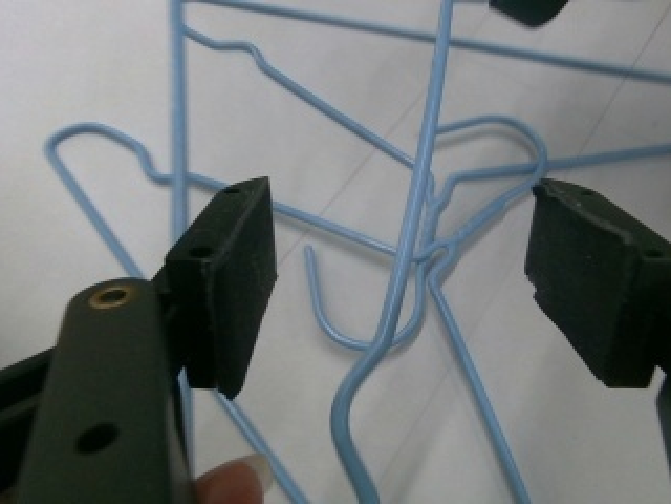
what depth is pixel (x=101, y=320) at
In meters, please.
0.073 m from the camera.

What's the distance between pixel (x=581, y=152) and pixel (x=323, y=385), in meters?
Looks like 0.178 m.

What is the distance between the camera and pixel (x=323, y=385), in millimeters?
That's 194 mm.

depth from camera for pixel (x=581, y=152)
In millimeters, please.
I'd estimate 230 mm.

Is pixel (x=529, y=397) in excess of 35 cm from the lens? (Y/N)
N

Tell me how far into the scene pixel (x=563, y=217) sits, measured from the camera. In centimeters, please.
Somewhere near 9.6 cm.

